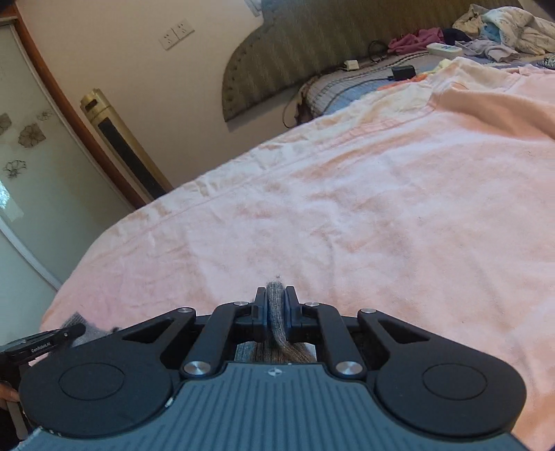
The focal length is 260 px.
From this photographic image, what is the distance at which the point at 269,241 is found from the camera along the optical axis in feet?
0.830

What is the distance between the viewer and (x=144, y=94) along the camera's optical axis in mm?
1043

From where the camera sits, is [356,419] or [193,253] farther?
[193,253]

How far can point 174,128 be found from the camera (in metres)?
1.161

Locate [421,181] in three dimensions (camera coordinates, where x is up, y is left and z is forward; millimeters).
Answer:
(44, -128, 195)

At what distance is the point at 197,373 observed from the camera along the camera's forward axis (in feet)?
0.185

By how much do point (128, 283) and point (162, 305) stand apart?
0.135 m

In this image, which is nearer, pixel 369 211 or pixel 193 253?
pixel 369 211

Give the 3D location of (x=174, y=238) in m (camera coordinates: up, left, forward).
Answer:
(-0.010, 0.150, 0.371)

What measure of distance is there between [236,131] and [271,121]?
0.587 ft

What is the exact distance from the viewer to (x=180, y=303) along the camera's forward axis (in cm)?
25.1

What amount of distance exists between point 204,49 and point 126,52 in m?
0.430

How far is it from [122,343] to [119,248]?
0.525 m

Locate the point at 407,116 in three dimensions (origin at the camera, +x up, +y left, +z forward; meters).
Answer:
(0.154, -0.179, 0.287)

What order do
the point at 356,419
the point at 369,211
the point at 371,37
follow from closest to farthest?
the point at 356,419, the point at 369,211, the point at 371,37

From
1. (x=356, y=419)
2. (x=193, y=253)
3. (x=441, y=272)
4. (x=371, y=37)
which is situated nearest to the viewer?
(x=356, y=419)

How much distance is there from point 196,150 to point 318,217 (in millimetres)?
1163

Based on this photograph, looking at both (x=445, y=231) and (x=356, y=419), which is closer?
(x=356, y=419)

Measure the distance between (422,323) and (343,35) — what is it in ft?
3.937

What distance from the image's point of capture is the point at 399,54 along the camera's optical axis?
770 mm

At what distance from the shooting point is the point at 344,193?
24.3cm

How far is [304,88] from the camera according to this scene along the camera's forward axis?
945 millimetres

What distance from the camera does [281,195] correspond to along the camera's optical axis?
0.303 meters
